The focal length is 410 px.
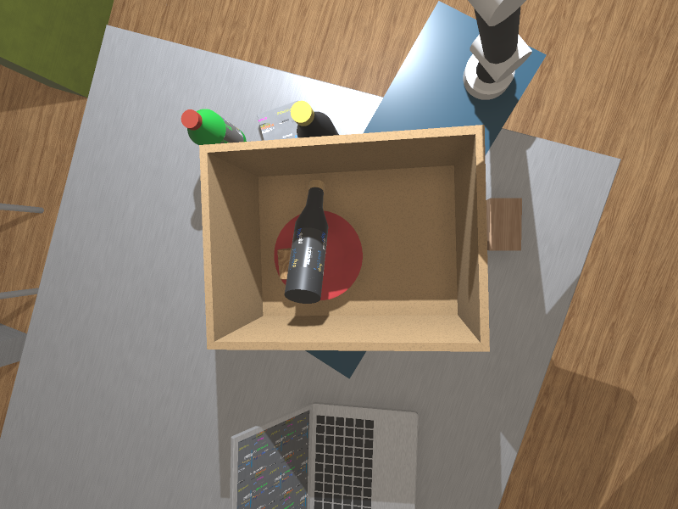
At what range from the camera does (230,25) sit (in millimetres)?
1789

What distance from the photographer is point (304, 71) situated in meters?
1.75

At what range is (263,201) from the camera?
2.654 ft

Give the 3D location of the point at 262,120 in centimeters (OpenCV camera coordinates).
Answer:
(-14.7, -25.5, 78.1)

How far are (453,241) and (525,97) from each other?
3.850 ft

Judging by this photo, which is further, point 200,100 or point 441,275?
point 200,100

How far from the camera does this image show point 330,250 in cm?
78.8

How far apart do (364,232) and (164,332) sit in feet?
1.53

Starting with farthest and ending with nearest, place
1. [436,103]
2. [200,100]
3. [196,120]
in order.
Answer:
1. [200,100]
2. [436,103]
3. [196,120]

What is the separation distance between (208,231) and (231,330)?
172 millimetres

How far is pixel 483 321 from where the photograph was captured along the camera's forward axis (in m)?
0.54

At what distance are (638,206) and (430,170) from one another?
1.27 meters

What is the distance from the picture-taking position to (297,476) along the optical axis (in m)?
0.77

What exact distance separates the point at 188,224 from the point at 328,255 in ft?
0.98

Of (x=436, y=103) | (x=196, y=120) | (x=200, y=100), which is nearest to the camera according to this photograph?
(x=196, y=120)

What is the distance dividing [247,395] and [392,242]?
427mm

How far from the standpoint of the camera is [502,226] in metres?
0.69

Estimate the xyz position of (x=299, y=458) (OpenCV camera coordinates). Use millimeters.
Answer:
(-74, 385, 771)

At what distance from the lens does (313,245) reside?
683 millimetres

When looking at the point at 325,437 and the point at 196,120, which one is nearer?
the point at 196,120

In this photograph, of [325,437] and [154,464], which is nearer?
[325,437]

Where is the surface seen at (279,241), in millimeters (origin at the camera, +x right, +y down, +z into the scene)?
(-115, -25, 784)

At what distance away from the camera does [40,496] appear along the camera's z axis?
90.6cm
